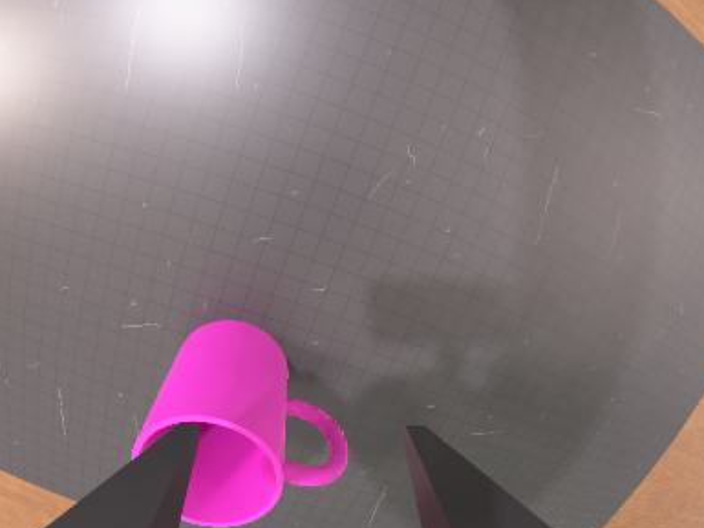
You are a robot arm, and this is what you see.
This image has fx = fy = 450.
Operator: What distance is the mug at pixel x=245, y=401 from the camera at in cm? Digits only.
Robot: 18.7
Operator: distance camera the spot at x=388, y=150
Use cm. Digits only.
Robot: 23.9
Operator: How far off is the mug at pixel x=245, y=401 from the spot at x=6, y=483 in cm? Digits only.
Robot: 170.9
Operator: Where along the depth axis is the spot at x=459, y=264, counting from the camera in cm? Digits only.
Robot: 26.2
